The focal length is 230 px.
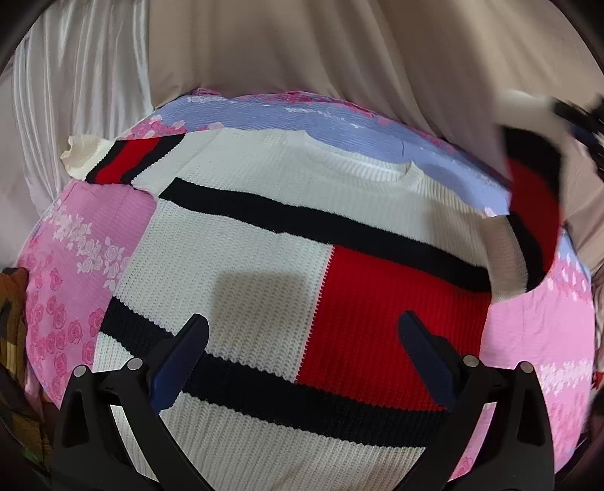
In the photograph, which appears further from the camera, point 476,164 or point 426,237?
point 476,164

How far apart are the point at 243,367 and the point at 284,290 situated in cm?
8.8

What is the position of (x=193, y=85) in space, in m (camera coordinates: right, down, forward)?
(-0.305, -0.454, 0.487)

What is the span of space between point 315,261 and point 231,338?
0.12 metres

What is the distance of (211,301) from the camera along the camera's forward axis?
0.22 metres

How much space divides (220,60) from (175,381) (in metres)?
0.69

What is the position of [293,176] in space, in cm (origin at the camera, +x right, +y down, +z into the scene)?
(-1.2, -10.0, 32.1)

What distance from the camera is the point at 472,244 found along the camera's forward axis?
29.5 centimetres

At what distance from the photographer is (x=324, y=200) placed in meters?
0.30

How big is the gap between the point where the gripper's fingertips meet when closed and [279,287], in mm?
107

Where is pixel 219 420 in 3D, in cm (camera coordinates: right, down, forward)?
(-7.6, 15.9, 16.0)

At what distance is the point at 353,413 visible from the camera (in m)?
0.17

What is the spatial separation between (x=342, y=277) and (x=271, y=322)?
8.9cm

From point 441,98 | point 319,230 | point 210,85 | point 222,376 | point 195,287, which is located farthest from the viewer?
point 210,85

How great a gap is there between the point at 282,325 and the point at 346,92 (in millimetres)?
610

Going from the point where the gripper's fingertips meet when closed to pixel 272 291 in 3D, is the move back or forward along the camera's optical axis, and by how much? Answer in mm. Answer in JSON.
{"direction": "forward", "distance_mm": 101}

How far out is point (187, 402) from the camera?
0.538ft

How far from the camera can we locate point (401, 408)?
0.18 m

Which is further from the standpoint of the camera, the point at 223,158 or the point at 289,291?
the point at 223,158

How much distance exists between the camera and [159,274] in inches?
8.93

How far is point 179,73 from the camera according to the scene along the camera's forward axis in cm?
42.0

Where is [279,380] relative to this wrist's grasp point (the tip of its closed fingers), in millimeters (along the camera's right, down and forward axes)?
(-20, 87, 57)

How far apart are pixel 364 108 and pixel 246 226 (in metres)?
0.51

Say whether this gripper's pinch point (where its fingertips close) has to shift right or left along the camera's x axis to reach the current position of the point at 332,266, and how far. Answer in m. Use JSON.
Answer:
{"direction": "right", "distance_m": 0.033}

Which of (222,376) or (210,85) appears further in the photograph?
(210,85)

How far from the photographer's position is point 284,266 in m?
0.25

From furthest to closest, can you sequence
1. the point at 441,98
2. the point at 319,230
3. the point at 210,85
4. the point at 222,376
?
the point at 210,85, the point at 441,98, the point at 319,230, the point at 222,376
